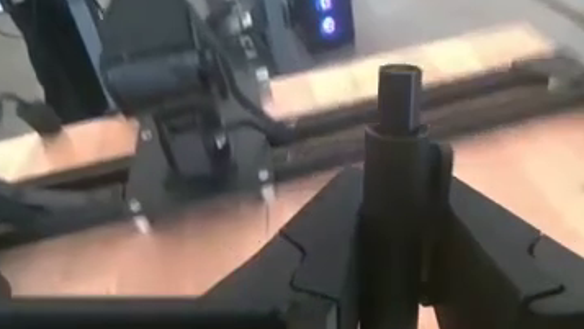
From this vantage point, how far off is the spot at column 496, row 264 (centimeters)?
6.6 centimeters
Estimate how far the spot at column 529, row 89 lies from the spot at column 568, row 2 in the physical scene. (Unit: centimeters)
254.0 centimeters
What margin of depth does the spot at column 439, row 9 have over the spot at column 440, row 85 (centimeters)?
226.4 centimeters
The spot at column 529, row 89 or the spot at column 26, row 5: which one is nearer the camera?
the spot at column 529, row 89
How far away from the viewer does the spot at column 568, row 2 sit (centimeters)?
258.1 centimeters
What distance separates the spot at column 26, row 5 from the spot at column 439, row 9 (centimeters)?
198.2 centimeters
